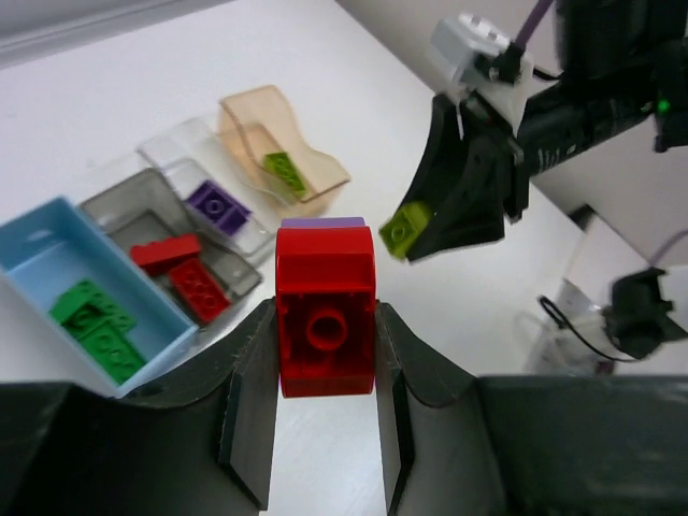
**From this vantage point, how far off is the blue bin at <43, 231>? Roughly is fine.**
approximately 37 cm

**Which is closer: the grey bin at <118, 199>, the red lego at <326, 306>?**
the red lego

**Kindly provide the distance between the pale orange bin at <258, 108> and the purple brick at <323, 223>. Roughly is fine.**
approximately 45 cm

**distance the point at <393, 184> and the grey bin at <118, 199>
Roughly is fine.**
approximately 37 cm

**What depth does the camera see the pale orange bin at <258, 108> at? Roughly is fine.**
approximately 55 cm

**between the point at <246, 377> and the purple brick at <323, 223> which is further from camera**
the purple brick at <323, 223>

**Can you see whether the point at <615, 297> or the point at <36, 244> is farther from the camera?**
the point at <615, 297>

